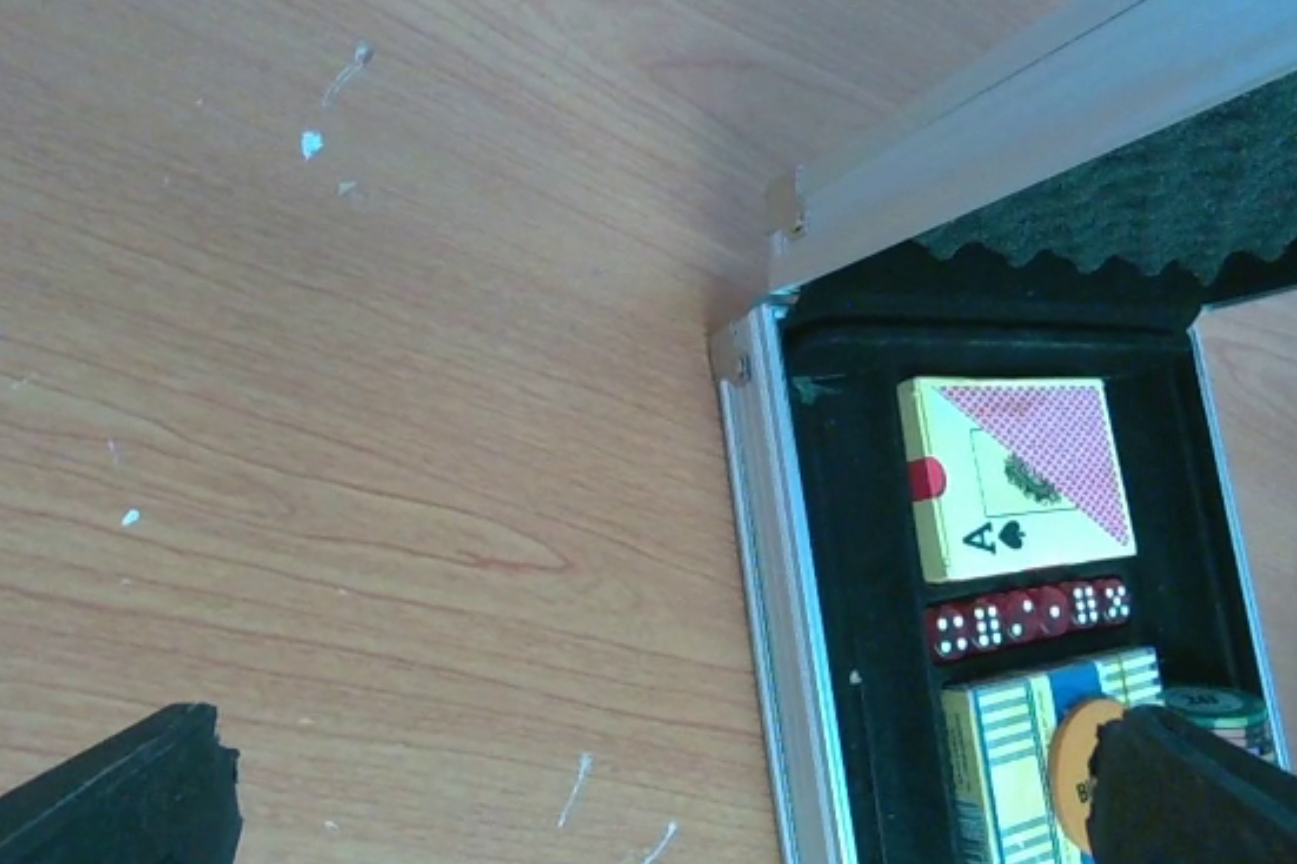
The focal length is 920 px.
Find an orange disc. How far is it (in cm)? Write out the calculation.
Location: (1074, 738)
Opposite edges: (1063, 829), (1094, 701)
Size in the image = √((1094 − 1063)² + (829 − 701)²) = 132 px
Physical size ≈ 4.1 cm
Distance from the camera = focal length × physical size / size in the image = 920 × 4.1 / 132 = 28.6 cm
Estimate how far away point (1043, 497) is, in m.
0.305
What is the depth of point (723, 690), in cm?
27.2
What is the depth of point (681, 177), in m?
0.302
